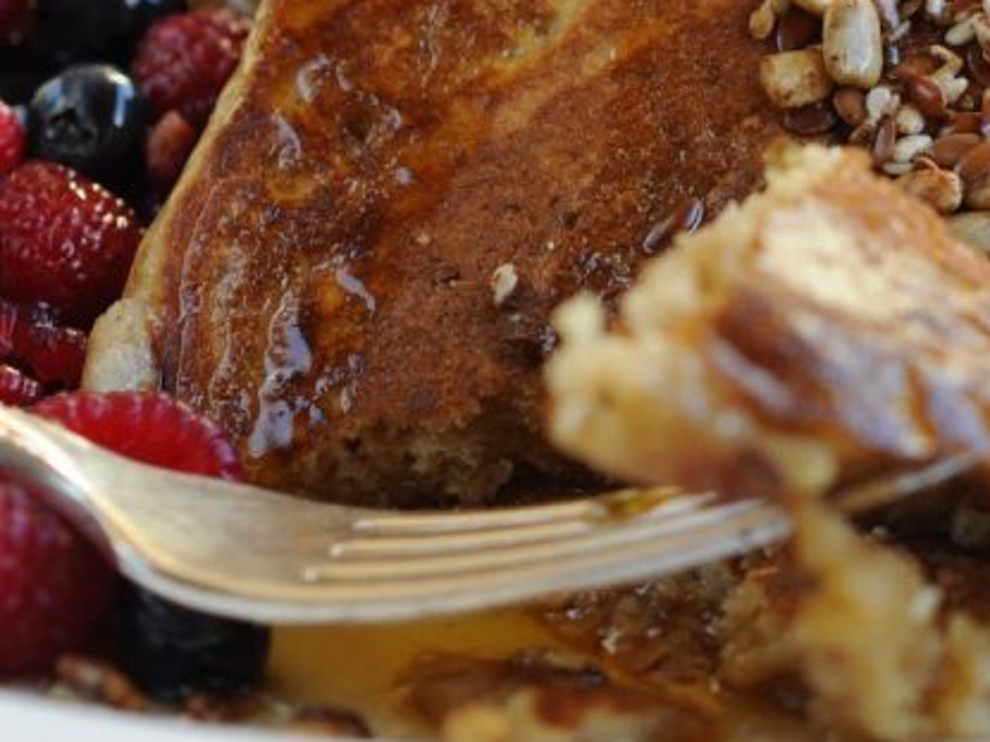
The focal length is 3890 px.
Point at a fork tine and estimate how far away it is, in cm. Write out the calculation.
Location: (559, 549)
Edge pixels: (316, 580), (786, 523)
Size in pixels = sqrt((786 - 316)**2 + (580 - 523)**2) = 473 px
Real size ~ 3.1 cm
Depth = focal length * real size / size in pixels = 3890 * 3.1 / 473 = 25.5 cm
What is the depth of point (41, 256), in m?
0.30
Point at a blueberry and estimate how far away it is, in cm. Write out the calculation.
Location: (187, 650)
Edge pixels: (122, 631), (265, 674)
Size in pixels = sqrt((265 - 122)**2 + (674 - 631)**2) = 149 px
Real size ~ 1.0 cm
Depth = focal length * real size / size in pixels = 3890 * 1.0 / 149 = 26.1 cm
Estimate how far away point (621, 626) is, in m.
0.28
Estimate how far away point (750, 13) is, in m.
0.29
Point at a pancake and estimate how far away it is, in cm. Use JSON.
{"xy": [645, 108], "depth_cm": 29.0}
